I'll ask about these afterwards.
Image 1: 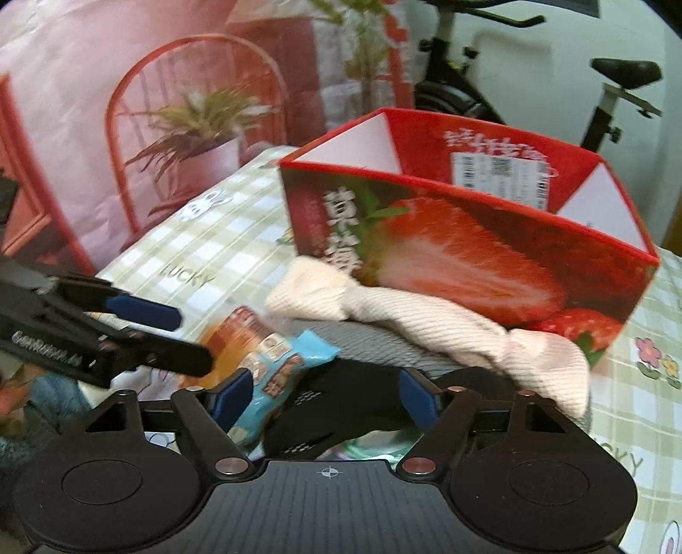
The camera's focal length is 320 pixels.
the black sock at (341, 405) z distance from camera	19.1 cm
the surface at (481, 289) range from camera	22.2 cm
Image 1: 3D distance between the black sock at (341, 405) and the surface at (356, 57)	88.3 cm
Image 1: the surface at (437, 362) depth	20.3 cm
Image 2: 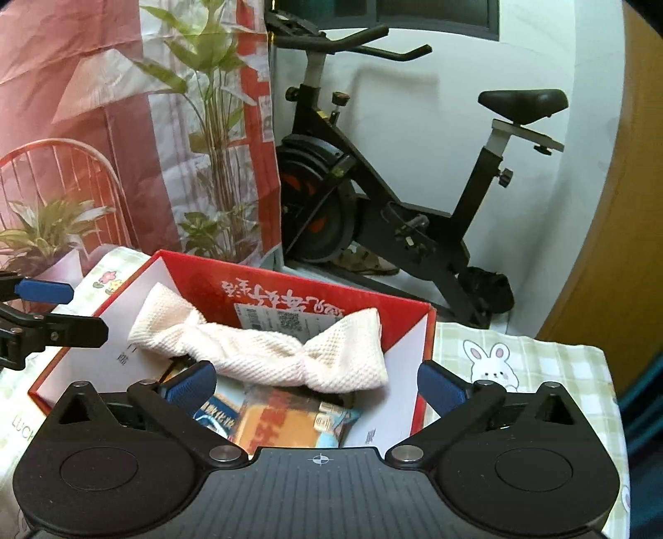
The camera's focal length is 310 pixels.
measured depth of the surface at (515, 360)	35.4 cm
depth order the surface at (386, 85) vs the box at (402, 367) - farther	The surface at (386, 85)
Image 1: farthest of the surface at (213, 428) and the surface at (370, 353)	The surface at (370, 353)
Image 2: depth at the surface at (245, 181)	86.2 cm
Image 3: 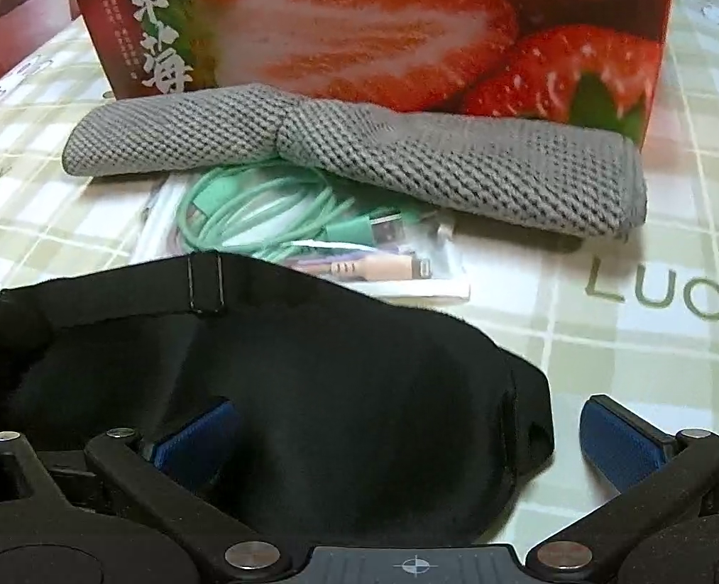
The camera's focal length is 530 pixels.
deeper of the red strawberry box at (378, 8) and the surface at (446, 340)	The red strawberry box at (378, 8)
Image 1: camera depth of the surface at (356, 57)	68.7 cm
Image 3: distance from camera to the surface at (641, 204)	16.5 cm
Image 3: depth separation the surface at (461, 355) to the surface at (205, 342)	2.5 cm
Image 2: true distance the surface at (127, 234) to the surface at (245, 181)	38.8 cm
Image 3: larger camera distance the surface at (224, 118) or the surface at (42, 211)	The surface at (42, 211)
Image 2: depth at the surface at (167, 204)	68.2 cm
